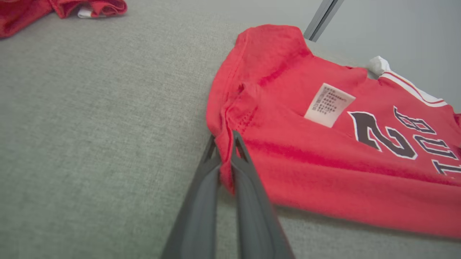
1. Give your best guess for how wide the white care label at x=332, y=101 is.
27 mm
